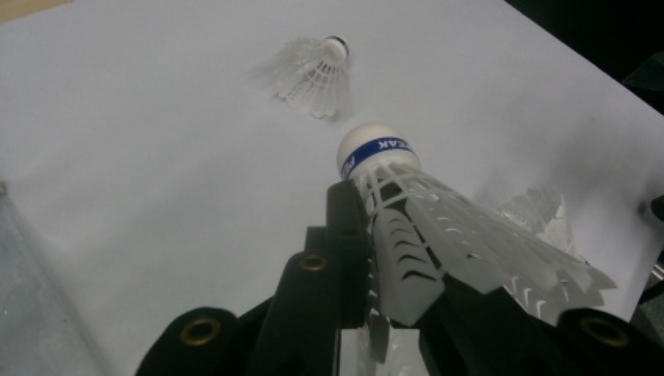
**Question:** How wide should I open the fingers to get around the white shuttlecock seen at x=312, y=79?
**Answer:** approximately 63mm

